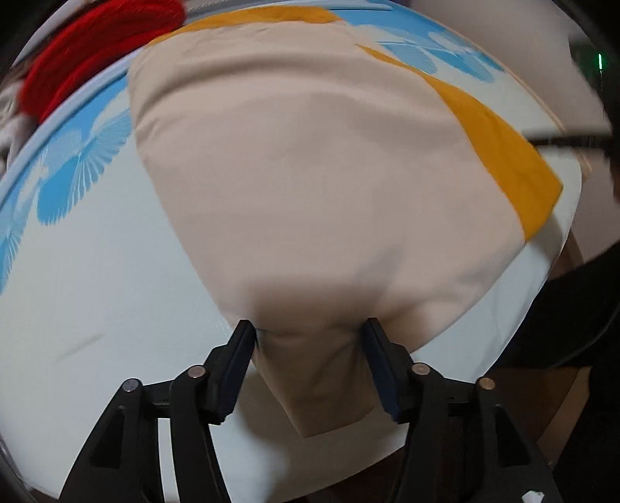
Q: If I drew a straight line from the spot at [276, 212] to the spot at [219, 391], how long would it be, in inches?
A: roughly 4.1 inches
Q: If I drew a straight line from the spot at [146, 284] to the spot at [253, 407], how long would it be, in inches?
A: roughly 5.1 inches
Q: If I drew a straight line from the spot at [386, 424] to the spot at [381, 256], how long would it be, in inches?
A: roughly 4.9 inches
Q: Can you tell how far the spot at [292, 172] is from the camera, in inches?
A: roughly 5.6 inches
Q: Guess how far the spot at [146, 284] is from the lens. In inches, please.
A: roughly 6.5 inches
